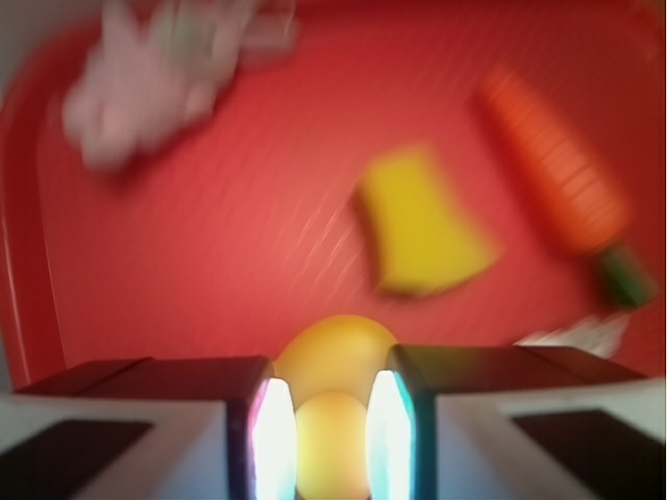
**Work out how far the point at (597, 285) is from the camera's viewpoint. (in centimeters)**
Maybe 16.3 centimeters.

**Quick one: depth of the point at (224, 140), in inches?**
The point at (224, 140) sits about 6.2 inches away.

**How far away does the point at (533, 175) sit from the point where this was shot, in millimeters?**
That's 161 millimeters.

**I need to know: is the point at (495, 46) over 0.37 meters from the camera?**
No

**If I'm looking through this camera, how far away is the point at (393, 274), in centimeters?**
Approximately 13.7 centimeters.

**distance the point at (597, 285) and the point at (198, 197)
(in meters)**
I get 0.200 meters.

